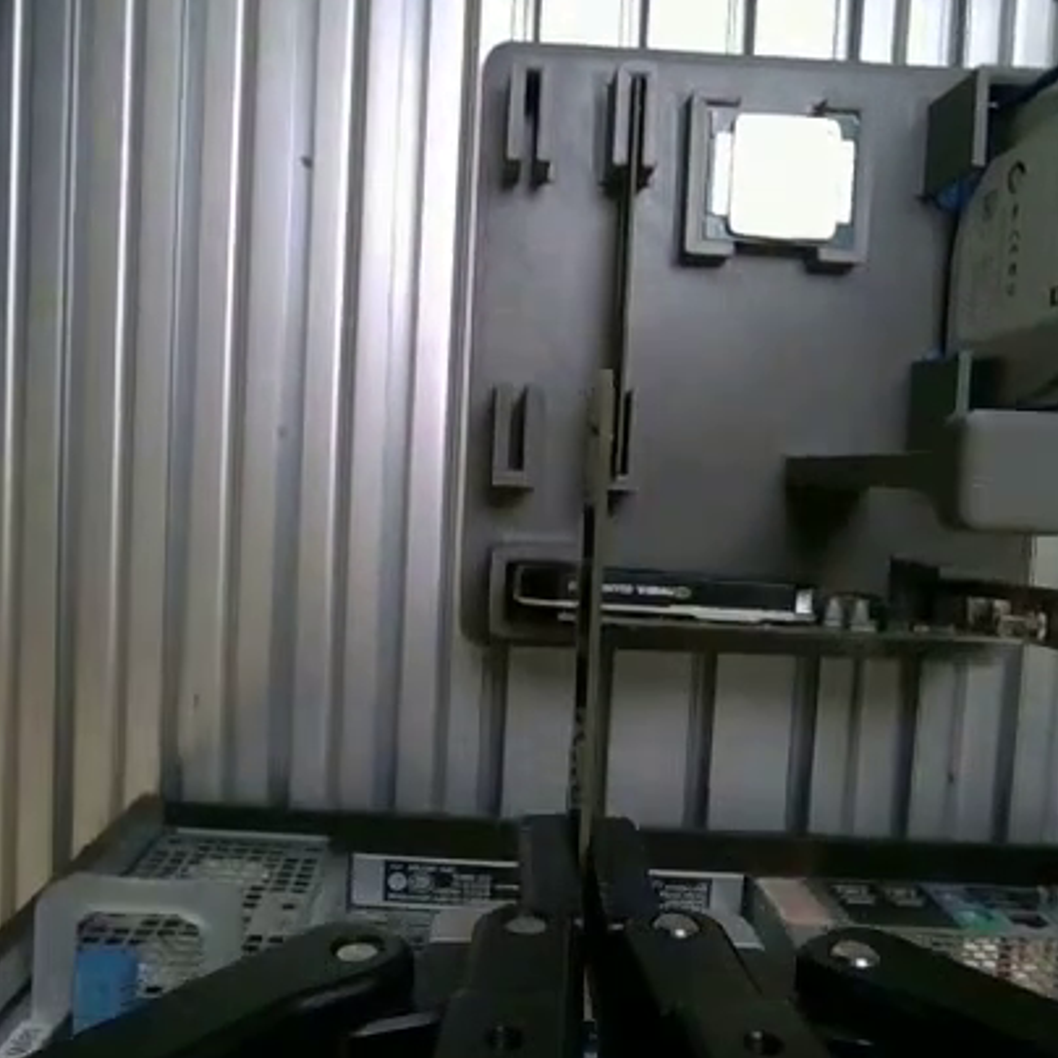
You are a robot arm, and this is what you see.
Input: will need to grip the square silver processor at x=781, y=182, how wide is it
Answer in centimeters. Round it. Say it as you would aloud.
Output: five centimetres
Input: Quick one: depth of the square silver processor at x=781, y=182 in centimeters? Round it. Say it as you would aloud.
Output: thirty-six centimetres
